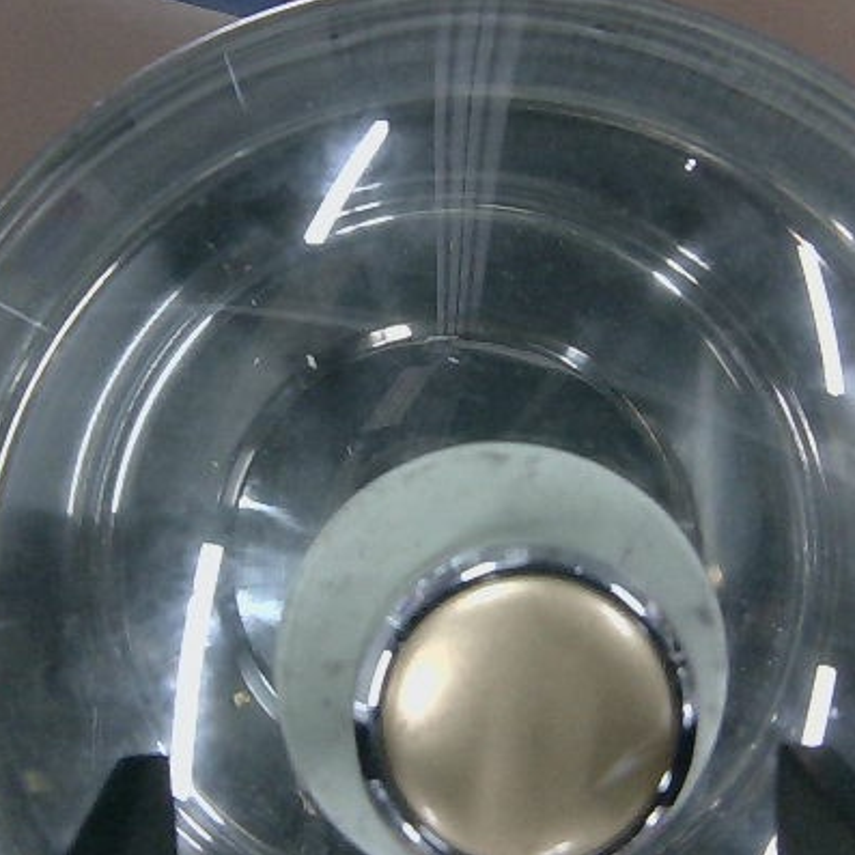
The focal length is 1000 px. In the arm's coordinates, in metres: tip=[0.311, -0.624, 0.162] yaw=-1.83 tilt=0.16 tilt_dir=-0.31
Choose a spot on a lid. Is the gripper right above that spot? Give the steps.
Lid: pixel (498, 145)
Spot straight below the gripper: (470, 776)
Offset right in the image ≈ 0.011 m
Offset up in the image ≈ 0.118 m
Image right, in the arm's axes = (cos(yaw), sin(yaw)) = (cos(-1.83), sin(-1.83)) = (-0.256, -0.967)
Image up, in the arm's axes = (-sin(yaw), cos(yaw)) = (0.967, -0.256)
Move = offset right · image right + offset up · image up = 0.011 · (-0.256, -0.967) + 0.118 · (0.967, -0.256) = (0.111, -0.041) m
Goal = tip + move = (0.311, -0.624) + (0.111, -0.041) = (0.422, -0.665) m
Length of the move = √(0.111² + (-0.041)²) = 0.118 m
Lined up (within 0.02 m)? 0.118 ≥ 0.02, so no
